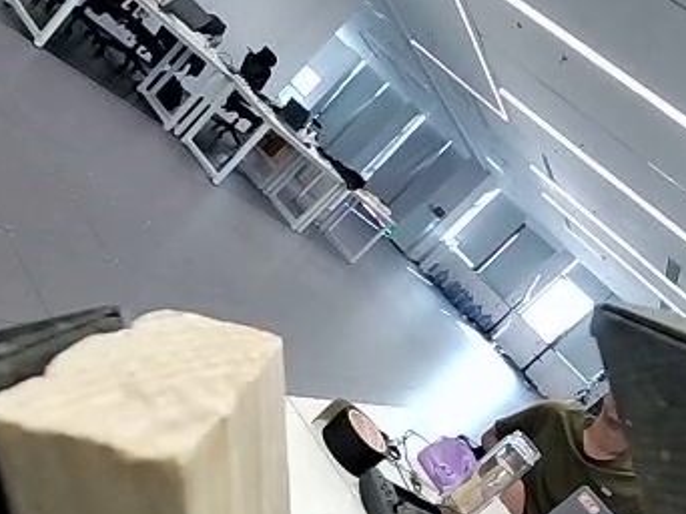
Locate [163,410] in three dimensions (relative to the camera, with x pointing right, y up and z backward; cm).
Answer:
(-1.8, -1.6, -6.4)

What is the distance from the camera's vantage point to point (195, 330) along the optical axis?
0.274 feet

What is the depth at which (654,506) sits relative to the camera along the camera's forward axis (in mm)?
75

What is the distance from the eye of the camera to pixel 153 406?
6.4cm

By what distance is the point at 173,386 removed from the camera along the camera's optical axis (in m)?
0.068

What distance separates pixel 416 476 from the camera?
879 millimetres

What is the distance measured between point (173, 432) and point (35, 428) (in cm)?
1.3

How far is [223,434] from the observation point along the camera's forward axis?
6.4cm

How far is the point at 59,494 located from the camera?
0.201ft

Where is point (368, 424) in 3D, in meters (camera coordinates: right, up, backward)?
(0.035, -0.239, -0.849)

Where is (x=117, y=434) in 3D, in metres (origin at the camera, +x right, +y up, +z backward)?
(-0.022, -0.017, -0.060)

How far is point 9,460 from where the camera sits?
2.44 inches

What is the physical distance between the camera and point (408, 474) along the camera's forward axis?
867 millimetres
